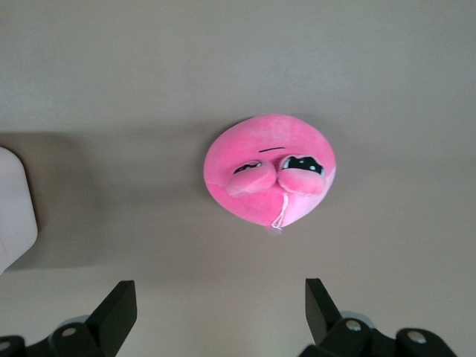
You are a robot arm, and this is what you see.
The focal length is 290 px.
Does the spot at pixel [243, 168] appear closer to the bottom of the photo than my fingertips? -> No.
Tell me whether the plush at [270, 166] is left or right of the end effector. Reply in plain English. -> It's right for the plush at [270, 166].
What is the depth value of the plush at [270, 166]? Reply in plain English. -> Depth: 33.4 centimetres.
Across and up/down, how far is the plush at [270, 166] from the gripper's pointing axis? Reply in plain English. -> Shift 4.8 centimetres to the right and 5.4 centimetres up.
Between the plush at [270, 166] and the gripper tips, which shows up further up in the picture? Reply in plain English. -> In the picture, the plush at [270, 166] appears further up.
